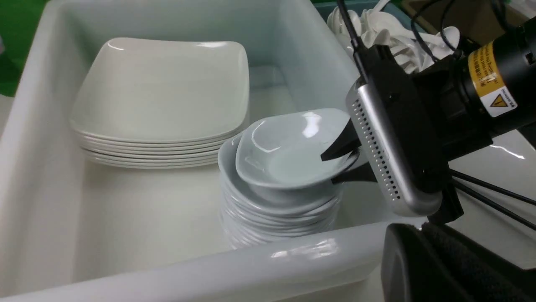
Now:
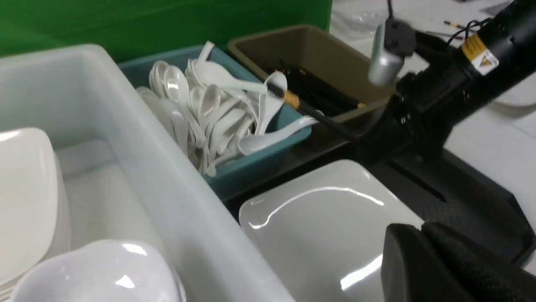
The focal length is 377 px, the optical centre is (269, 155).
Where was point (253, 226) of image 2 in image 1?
hidden
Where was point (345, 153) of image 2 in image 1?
hidden
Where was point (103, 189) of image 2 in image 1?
[273, 103]
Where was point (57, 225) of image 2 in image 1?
[245, 112]
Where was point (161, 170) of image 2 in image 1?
[334, 85]
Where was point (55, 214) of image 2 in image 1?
[246, 104]
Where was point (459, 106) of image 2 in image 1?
moved
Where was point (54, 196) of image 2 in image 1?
[246, 92]
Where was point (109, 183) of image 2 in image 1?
[278, 99]
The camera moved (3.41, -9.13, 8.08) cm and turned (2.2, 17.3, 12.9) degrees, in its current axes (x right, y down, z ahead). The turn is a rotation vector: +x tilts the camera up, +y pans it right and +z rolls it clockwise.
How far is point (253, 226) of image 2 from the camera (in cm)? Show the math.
Match in image 1: hidden, so can't triangulate
Depth: about 51.4 cm
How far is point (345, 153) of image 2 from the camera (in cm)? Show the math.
Match in image 1: hidden, so can't triangulate
Depth: about 65.6 cm
